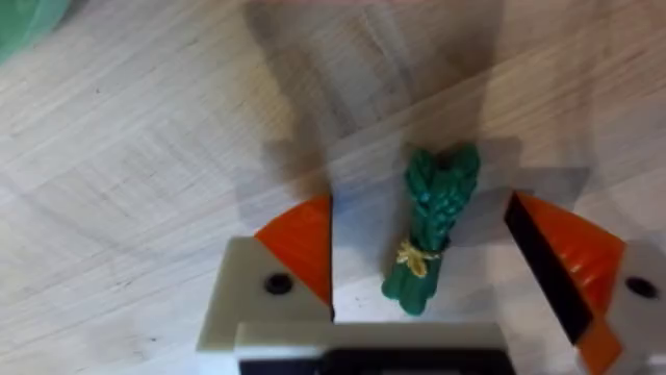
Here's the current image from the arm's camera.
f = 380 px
Query: Is it the case that the surface at (x=232, y=54) lies farther from the camera than the vegetable at pixel (x=429, y=231)?
Result: No.
Query: How far is the surface at (x=204, y=289) beyond the surface at (x=404, y=108) as seen from the camera? Tell me briefly.
Result: The surface at (x=204, y=289) is 59 mm farther back.
Query: Is the camera more than 91 mm away from the surface at (x=159, y=126)?
Result: Yes.
Query: As seen in the photo, which lies farther from the camera: the surface at (x=347, y=44) or the surface at (x=132, y=319)? Tell me briefly.
Result: Looks like the surface at (x=132, y=319).
Query: Does the surface at (x=191, y=188) sit beyond the 81 mm mark from the camera?
Result: Yes.
Query: how far is it the vegetable at pixel (x=429, y=231) to the surface at (x=159, y=126)
Tell me briefly.
Result: Straight line: 133 mm.
